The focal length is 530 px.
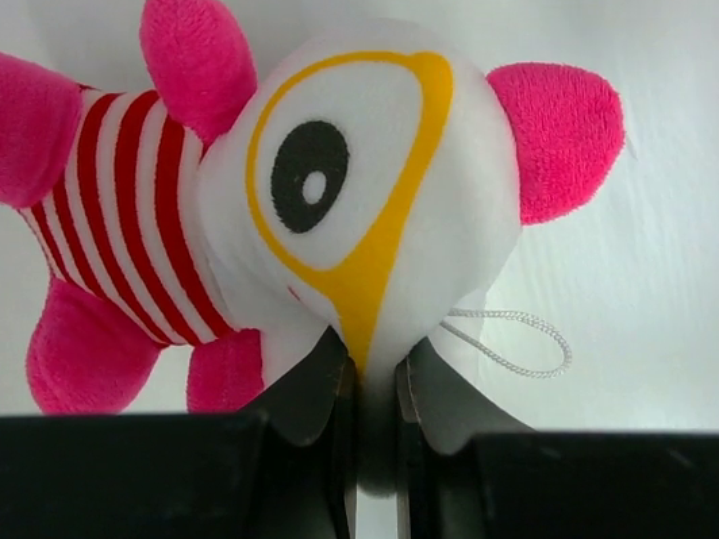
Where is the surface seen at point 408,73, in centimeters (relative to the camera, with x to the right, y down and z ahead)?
(1.0, -4.0, 10.6)

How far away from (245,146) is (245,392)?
0.074 metres

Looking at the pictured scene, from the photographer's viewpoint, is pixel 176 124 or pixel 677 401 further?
pixel 677 401

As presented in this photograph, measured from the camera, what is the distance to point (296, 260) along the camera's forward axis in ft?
0.363

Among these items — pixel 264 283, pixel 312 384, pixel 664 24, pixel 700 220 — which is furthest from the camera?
pixel 700 220

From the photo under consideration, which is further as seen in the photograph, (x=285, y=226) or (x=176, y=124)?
(x=176, y=124)

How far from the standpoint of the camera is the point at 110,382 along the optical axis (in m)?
0.163

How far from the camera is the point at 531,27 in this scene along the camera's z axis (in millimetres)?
225

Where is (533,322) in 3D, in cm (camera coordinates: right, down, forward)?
(8.5, 2.6, 25.8)

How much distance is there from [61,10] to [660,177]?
0.915ft

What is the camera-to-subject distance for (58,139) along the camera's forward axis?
0.142 metres

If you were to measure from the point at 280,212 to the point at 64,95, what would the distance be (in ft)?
0.261

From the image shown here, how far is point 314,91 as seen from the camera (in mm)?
112

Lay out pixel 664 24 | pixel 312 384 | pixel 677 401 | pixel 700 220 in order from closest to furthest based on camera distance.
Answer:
1. pixel 312 384
2. pixel 664 24
3. pixel 700 220
4. pixel 677 401

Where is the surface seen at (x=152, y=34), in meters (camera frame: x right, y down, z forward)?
(-0.051, -0.058, 0.129)

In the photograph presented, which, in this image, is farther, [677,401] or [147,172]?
[677,401]

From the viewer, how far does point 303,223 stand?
108mm

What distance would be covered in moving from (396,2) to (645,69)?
0.115 m

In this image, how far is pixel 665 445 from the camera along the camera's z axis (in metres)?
0.033

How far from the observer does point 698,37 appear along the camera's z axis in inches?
8.85

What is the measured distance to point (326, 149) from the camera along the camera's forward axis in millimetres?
107

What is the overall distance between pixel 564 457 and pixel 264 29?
234 mm

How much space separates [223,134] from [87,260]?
0.185 feet
